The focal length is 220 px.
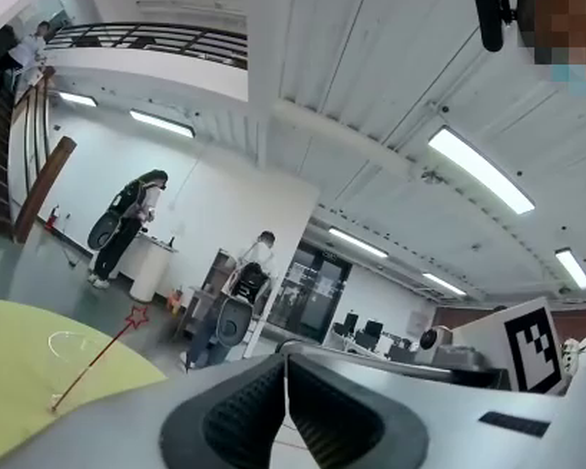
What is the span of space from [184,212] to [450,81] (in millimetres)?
3230

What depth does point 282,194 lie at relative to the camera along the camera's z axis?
3148 mm

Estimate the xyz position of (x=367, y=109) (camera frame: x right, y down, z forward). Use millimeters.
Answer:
(677, -1138, 1792)

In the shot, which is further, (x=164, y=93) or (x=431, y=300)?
(x=431, y=300)

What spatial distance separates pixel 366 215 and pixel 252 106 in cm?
246.3

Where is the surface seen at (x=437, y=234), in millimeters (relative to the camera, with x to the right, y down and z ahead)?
(2277, -27, 3073)

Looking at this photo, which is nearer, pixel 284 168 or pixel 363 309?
pixel 284 168

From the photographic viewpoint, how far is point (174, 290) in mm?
2494

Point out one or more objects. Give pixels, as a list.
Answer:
- clear cup (68, 369)

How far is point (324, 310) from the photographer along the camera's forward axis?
15.620ft

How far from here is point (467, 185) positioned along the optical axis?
6.528ft

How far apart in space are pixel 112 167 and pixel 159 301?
7.681 feet

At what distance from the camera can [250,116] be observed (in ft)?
7.031

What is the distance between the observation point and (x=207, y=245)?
2.781 m

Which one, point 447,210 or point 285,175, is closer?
point 447,210

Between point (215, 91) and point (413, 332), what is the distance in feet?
20.392

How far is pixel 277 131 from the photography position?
251.9 centimetres

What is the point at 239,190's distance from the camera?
10.022ft
